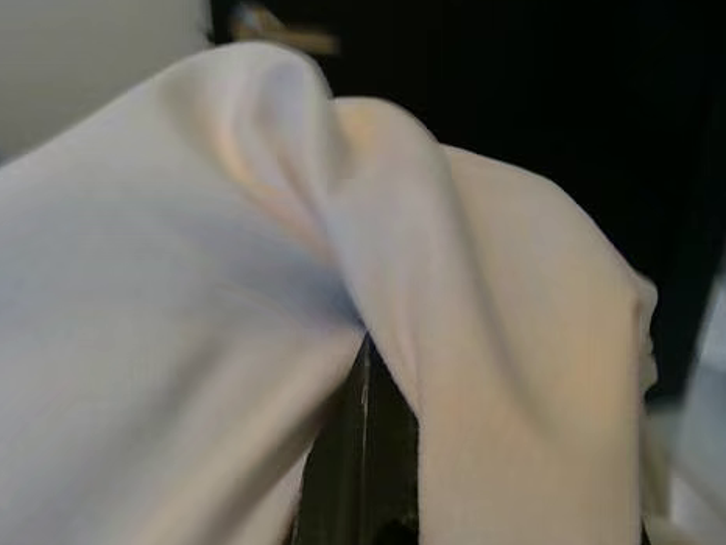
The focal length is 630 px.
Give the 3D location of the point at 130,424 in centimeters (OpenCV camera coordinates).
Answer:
(-3.2, 2.1, 8.8)

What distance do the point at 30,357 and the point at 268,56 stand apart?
2.87 inches

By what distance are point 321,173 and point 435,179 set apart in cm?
1.9

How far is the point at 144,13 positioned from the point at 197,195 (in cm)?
87.9

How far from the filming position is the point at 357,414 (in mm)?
77

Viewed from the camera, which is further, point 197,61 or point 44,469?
point 197,61

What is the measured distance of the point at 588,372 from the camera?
7.9 centimetres

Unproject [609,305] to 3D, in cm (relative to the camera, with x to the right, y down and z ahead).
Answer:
(3.6, 0.5, 9.1)

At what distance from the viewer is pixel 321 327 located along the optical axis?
4.05 inches

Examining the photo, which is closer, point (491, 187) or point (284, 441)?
point (284, 441)

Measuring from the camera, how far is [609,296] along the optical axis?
9.3 centimetres

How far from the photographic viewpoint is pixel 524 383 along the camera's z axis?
0.246 ft

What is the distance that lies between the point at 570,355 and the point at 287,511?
41 mm

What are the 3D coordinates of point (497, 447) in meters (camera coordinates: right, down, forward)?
(0.014, 0.019, 0.067)

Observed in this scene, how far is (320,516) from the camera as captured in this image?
0.217 feet

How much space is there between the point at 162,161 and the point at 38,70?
3.052 ft

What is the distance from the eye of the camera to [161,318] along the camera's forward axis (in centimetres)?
10.1

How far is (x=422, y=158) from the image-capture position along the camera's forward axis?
10.6 cm

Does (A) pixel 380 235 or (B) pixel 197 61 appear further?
(B) pixel 197 61

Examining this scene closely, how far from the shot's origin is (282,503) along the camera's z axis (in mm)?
81
